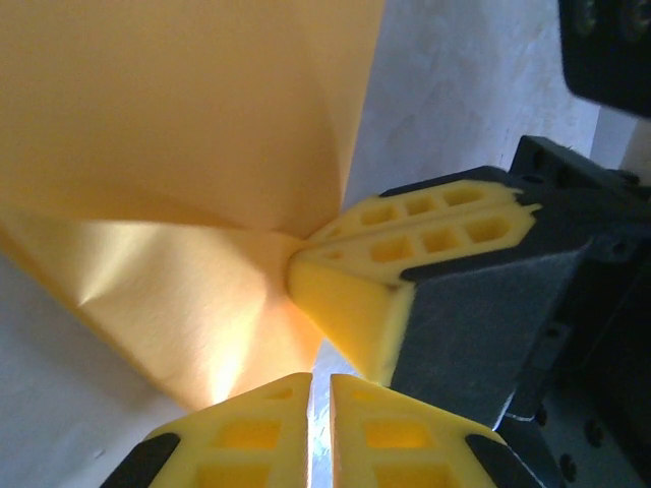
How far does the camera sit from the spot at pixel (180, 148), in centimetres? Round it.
8 centimetres
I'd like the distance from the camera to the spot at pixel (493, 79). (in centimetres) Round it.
20 centimetres
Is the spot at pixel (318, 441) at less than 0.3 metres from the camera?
Yes
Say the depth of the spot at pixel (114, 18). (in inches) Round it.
3 inches
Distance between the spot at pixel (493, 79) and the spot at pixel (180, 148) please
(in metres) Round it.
0.18 metres
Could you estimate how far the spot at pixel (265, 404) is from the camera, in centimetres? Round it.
7 centimetres
